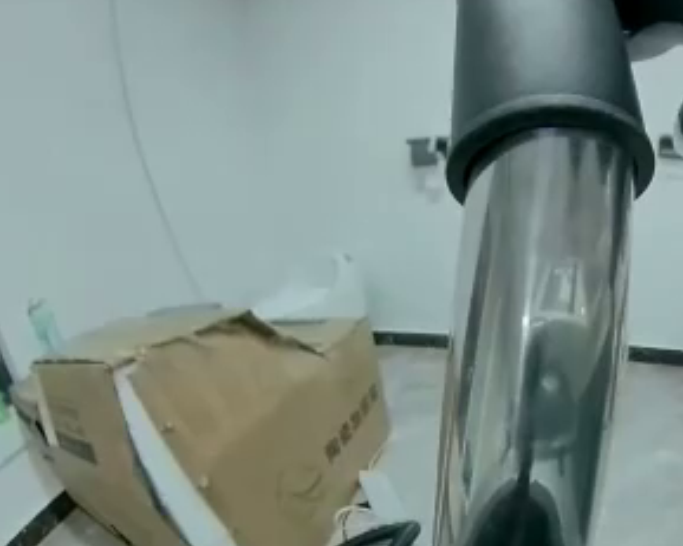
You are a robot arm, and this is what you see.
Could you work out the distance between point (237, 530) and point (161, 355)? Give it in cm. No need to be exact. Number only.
36
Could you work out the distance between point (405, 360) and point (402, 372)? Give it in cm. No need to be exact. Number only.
14
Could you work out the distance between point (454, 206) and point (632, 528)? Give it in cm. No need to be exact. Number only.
157
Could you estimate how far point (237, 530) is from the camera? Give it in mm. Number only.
623
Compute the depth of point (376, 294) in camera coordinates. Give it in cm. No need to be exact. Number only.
209
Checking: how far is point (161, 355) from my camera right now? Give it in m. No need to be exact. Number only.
0.62
